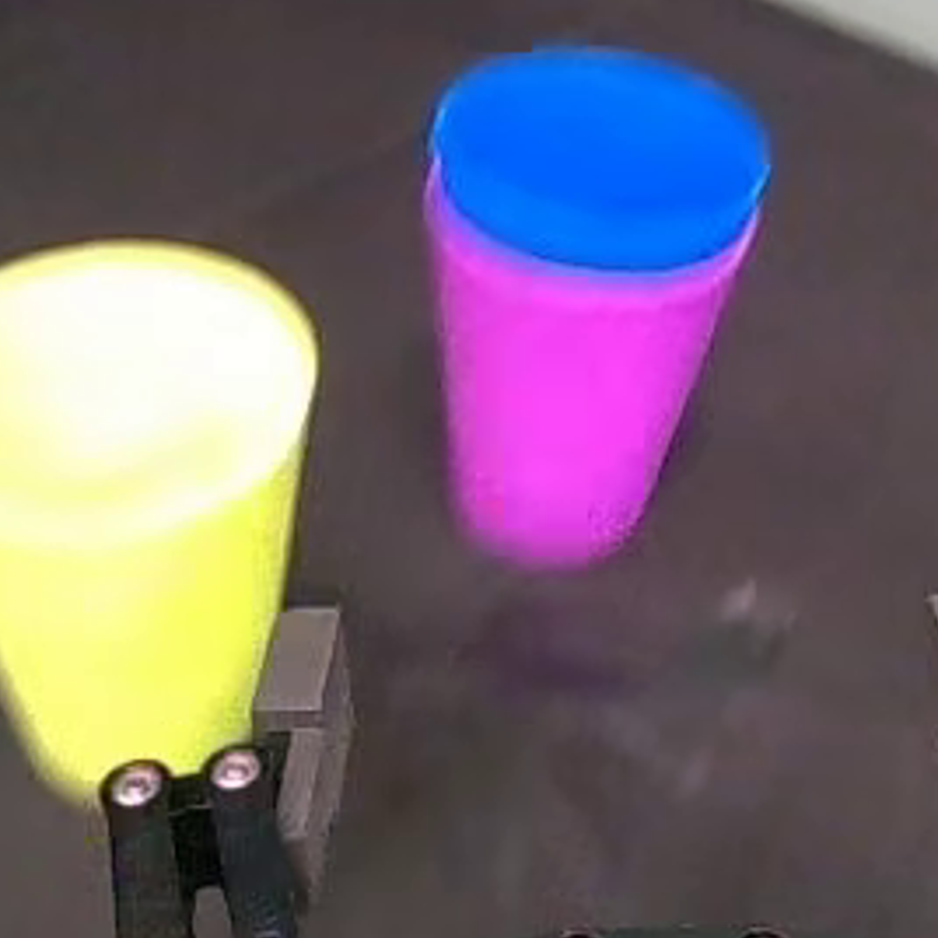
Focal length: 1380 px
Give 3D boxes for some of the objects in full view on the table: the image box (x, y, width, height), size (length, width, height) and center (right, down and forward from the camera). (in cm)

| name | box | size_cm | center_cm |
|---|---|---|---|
| magenta cup | [424, 172, 332, 395] | [5.8, 1.8, 8.2] | [1.7, -0.8, 27.5] |

